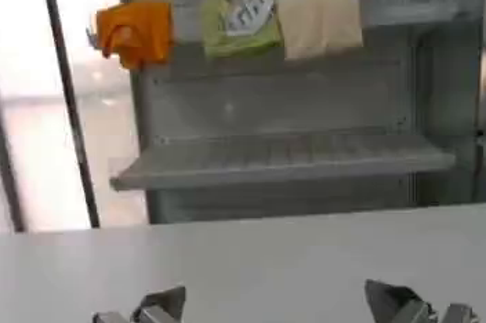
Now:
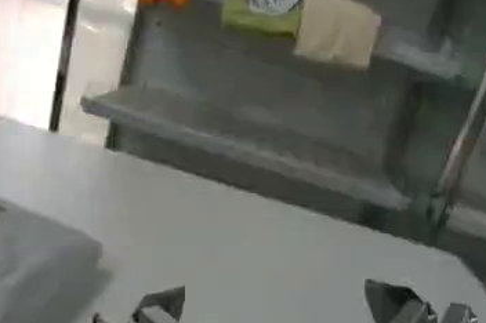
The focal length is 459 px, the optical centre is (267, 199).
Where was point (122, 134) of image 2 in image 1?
[160, 197]
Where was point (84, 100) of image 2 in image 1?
[112, 180]
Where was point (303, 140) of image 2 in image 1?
[329, 135]
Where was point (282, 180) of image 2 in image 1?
[324, 181]
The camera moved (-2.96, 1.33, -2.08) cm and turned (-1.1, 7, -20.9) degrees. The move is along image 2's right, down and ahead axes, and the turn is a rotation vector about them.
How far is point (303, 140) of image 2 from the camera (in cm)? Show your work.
In image 1: (329, 135)
Lens distortion: small
Without the rotation = (329, 135) rotated by (1.1, -7, 20.9) degrees = (294, 143)
Shift in x = 294 - 303 = -9 px, too small to triangulate
Depth by eye ≈ 147.2 cm
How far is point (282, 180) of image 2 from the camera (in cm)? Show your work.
In image 1: (324, 181)
Lens distortion: small
Without the rotation = (324, 181) rotated by (1.1, -7, 20.9) degrees = (273, 184)
Shift in x = 273 - 282 = -9 px, too small to triangulate
Depth by eye ≈ 154.8 cm
